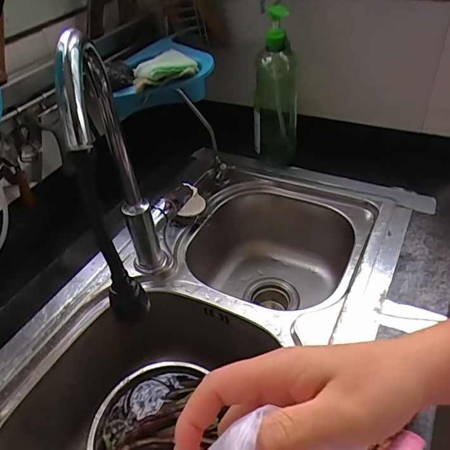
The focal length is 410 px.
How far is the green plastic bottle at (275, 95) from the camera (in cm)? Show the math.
Edge pixels: (276, 3), (276, 167)
Real size ≈ 32.5 cm
Size in the image = 167 − 3 = 164 px
Distance from the camera = focal length × real size ÷ size in the image = 410 × 32.5 ÷ 164 = 81.2 cm
